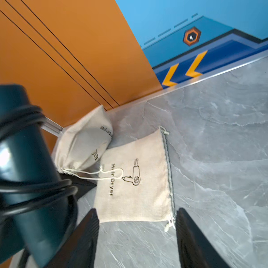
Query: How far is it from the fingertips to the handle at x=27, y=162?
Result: 3.0 in
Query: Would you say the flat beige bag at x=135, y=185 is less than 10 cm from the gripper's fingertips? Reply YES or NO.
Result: NO
